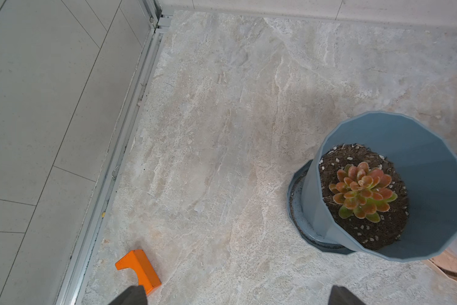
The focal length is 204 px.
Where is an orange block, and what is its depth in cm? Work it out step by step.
Position in the image: (140, 268)
Edge pixels: (126, 255), (154, 290)
Span in the image = sqrt((154 - 126)^2 + (290 - 255)^2) = 45 px
True span ≈ 6.0 cm
Distance = focal length * true span / span in the image = 204 * 6.0 / 45 = 27.2 cm
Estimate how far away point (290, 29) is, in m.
0.406
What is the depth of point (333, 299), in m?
0.090
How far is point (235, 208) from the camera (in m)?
0.322
